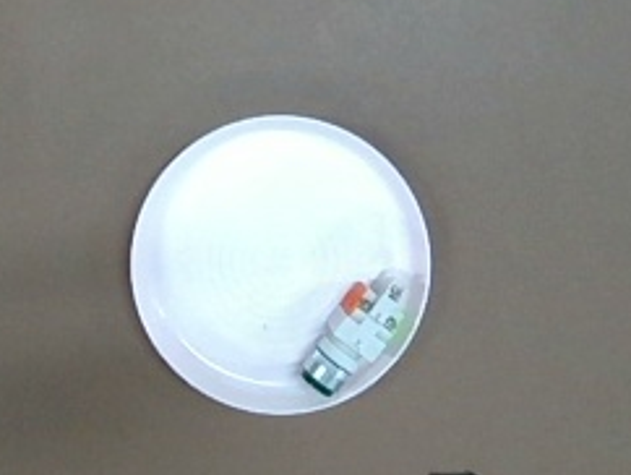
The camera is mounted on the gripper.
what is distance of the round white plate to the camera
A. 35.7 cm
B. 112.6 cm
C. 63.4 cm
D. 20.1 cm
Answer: C
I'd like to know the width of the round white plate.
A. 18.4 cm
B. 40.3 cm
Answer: A
